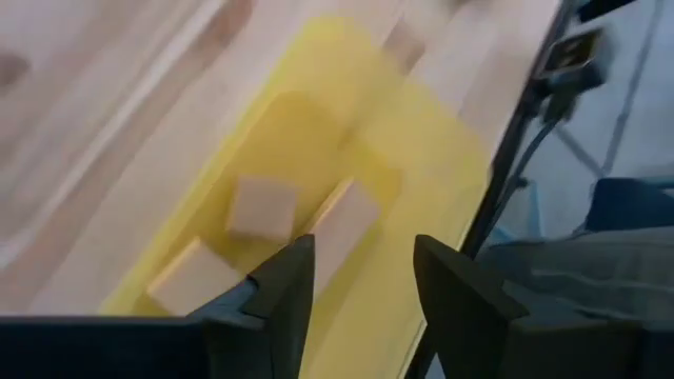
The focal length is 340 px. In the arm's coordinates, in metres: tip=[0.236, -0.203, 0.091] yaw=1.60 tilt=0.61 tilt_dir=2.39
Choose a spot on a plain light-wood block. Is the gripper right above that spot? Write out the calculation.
Plain light-wood block: at (197, 277)
Where the gripper would land: (278, 236)
Error right in the image ≈ -0.046 m
Error up in the image ≈ -0.016 m
Image right, in the arm's axes = (cos(yaw), sin(yaw)) = (cos(1.60), sin(1.60)) = (-0.029, 1.000)
Image up, in the arm's axes = (-sin(yaw), cos(yaw)) = (-1.000, -0.029)
Move = error right × image right + error up × image up = -0.046 × (-0.029, 1.000) + (-0.016) × (-1.000, -0.029) = (0.017, -0.046) m
Target = tip + move = (0.236, -0.203) + (0.017, -0.046) = (0.253, -0.249) m
Length of the move = √(0.017² + (-0.046)²) = 0.049 m
Lined up (within 0.02 m)? 0.049 ≥ 0.02, so no
